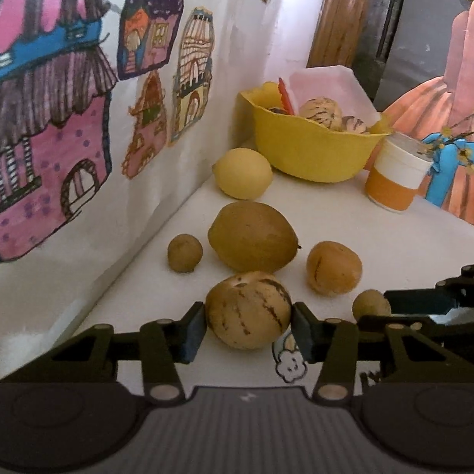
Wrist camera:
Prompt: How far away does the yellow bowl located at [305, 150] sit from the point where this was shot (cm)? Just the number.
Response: 32.5

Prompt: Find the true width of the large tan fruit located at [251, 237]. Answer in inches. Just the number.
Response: 2.2

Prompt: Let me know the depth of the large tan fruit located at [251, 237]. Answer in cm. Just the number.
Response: 19.8

